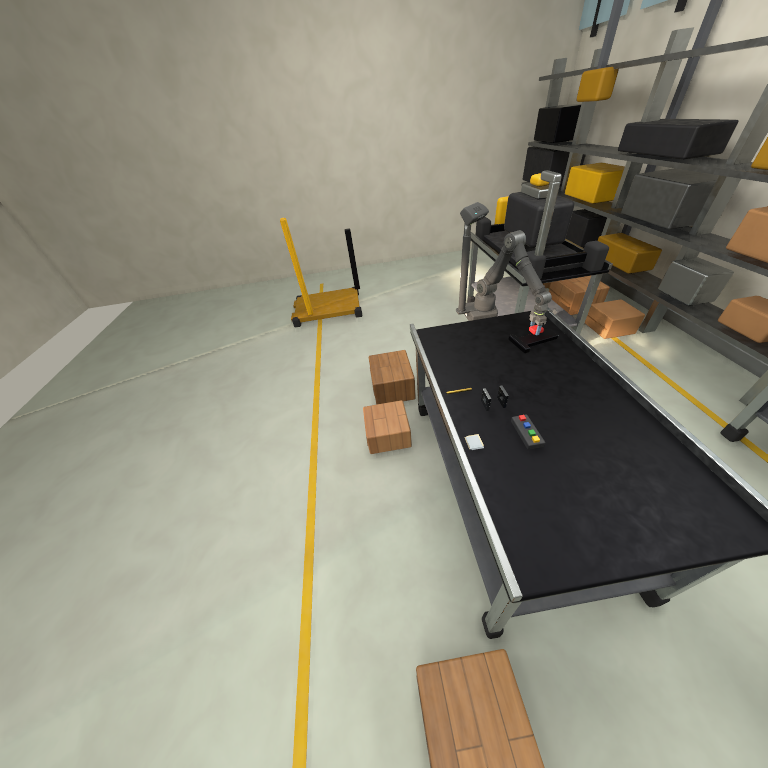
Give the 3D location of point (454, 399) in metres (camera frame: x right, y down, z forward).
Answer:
(0.389, 0.086, 1.696)

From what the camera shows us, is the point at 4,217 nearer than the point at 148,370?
No

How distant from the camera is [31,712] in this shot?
155.9 cm

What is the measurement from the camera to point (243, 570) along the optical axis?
1.953 metres

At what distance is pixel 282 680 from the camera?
5.084ft

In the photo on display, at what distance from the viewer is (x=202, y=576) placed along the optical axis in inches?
76.85

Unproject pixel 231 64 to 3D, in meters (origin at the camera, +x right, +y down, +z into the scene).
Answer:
(-1.864, -3.904, 3.754)

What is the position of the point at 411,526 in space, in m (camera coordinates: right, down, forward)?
(0.183, 0.949, 2.046)

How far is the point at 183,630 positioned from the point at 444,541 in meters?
1.592

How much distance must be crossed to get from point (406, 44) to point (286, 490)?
5.369m

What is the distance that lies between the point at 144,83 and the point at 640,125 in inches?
218.05

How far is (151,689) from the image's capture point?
157.6 centimetres

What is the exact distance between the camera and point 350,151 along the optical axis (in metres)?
4.461

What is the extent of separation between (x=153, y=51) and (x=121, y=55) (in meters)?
0.370

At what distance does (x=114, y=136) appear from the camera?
4.032 meters

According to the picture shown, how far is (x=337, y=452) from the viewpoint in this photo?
255.6 centimetres

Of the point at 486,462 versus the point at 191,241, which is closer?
the point at 486,462

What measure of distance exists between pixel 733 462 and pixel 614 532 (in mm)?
1893

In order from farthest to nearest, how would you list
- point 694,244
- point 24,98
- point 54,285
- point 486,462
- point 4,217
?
1. point 54,285
2. point 4,217
3. point 24,98
4. point 694,244
5. point 486,462

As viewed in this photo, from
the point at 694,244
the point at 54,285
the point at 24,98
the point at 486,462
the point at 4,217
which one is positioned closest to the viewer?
the point at 486,462

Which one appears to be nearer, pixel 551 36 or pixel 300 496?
pixel 300 496

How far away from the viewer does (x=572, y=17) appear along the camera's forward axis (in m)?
3.874

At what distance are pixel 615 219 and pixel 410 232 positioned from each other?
9.836ft
